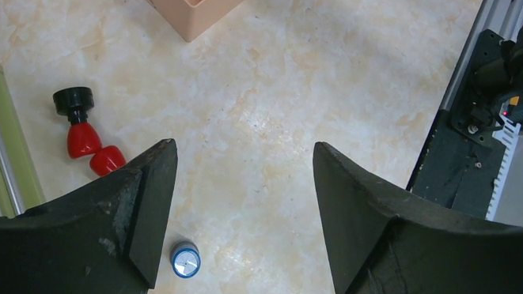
Can you tell if your hand is to the left of the red stamp? Format: JSON
Answer: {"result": false}
In terms of the image's left and right, which way does the small blue cap @ (x=184, y=259) go to reach the red stamp? Format: JSON
Answer: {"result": "left"}
can you tell me if the red stamp is down or up from the small blue cap @ (x=184, y=259) in the picture? Format: JSON
Answer: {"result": "up"}
